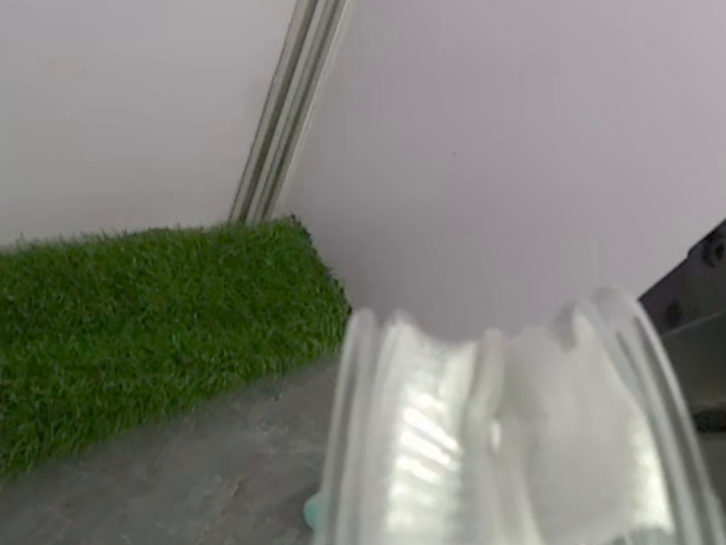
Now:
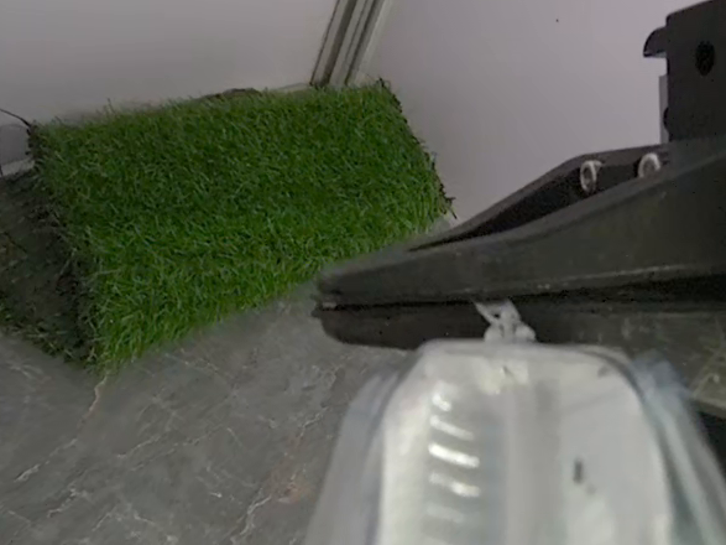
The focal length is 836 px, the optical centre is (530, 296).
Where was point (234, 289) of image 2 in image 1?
[136, 401]
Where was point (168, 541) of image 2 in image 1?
out of view
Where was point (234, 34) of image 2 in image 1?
[149, 175]
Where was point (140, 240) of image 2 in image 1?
[42, 354]
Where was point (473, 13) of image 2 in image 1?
[376, 151]
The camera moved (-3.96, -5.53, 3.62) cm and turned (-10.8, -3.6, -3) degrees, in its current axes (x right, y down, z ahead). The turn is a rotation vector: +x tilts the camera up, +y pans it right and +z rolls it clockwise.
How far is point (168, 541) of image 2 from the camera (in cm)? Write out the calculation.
Match in image 1: out of view, so can't triangulate
Depth by eye: about 48.9 cm
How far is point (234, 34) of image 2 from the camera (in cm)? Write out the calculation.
Match in image 1: (149, 175)
Lens distortion: small, but non-square pixels can throw off triangulation
Depth by eye: about 73.3 cm
